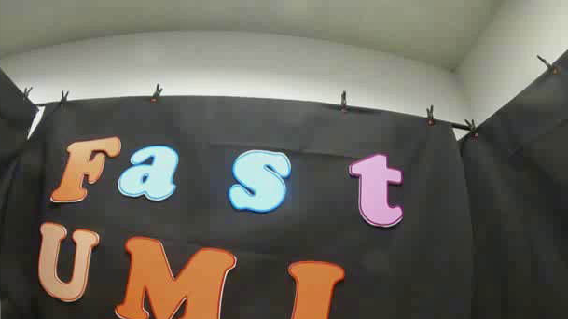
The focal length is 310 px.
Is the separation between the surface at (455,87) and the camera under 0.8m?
no
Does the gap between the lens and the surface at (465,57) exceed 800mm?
yes
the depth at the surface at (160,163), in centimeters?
90.9cm
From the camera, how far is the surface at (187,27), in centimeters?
214.3cm
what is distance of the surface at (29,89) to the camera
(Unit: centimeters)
110.2cm
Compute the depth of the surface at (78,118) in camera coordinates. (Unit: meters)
1.034m
